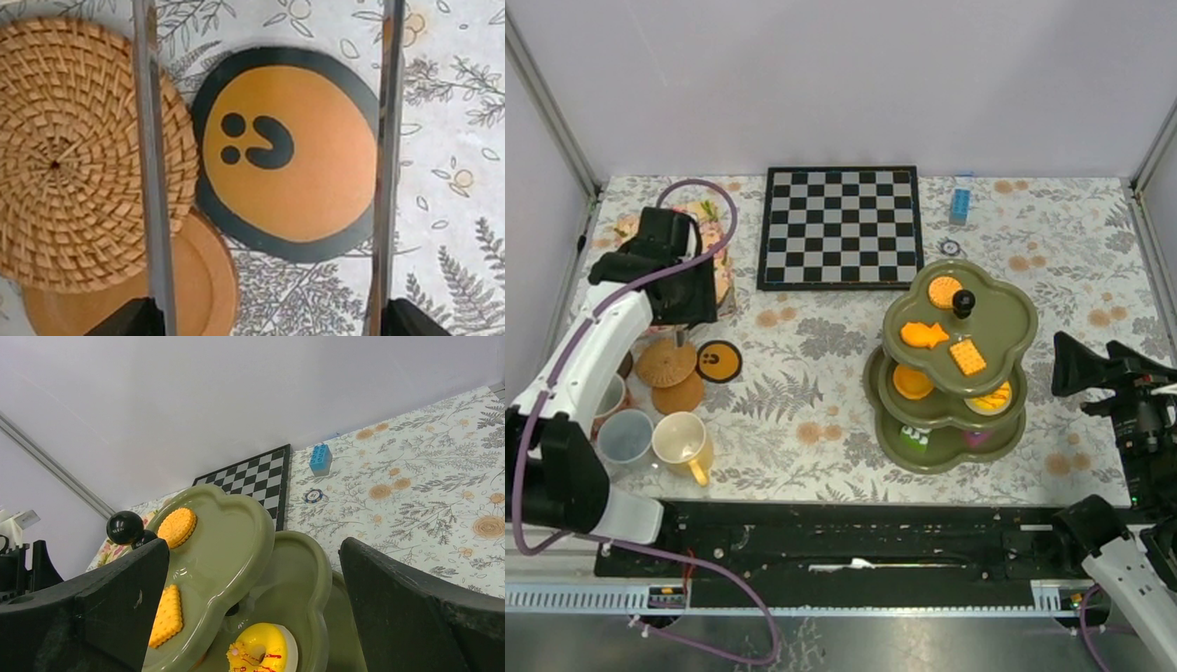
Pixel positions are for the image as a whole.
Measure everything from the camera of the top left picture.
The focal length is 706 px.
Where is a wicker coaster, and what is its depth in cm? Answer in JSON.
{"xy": [52, 154], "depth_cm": 27.0}
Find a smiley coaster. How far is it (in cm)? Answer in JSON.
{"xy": [287, 154], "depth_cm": 28.1}
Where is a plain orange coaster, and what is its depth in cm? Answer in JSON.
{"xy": [205, 296], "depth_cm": 29.4}
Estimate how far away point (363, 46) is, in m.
0.270
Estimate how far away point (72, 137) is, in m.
0.269
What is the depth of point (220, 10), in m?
0.265
